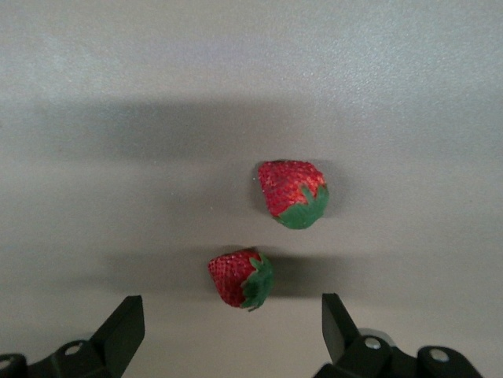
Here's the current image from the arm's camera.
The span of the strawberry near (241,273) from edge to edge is 3.1 cm.
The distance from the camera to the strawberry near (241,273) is 15.5 cm.
